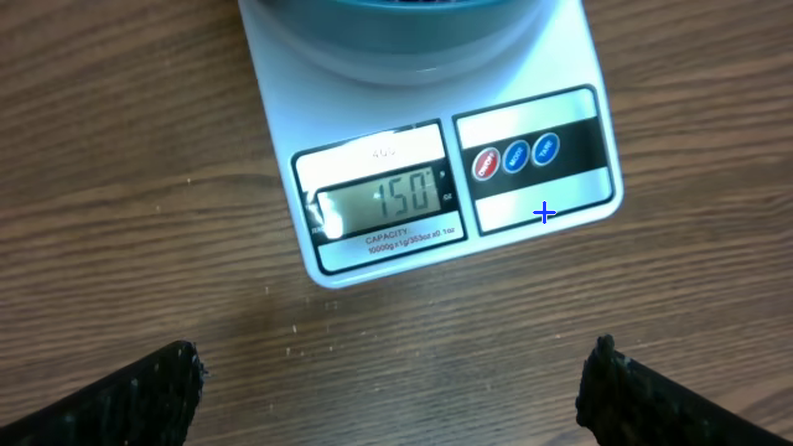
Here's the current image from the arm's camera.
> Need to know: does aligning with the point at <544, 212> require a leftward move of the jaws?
no
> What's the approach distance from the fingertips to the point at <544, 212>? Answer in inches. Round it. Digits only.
4
